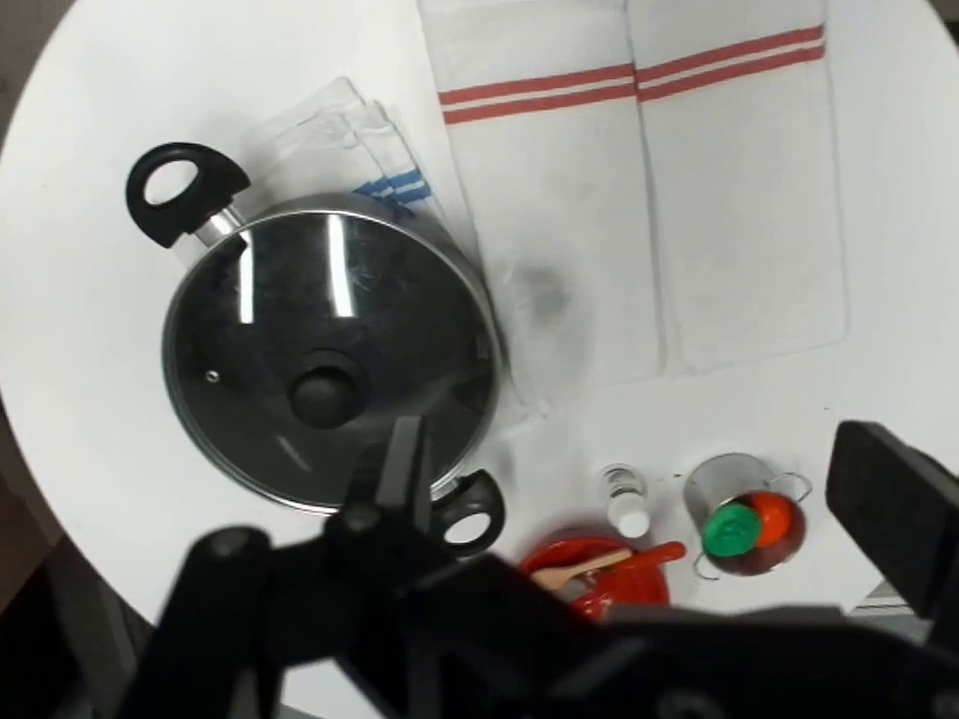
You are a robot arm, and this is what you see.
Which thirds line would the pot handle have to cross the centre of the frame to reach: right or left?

right

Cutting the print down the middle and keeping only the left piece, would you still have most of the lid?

yes

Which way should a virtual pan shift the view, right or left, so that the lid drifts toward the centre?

left

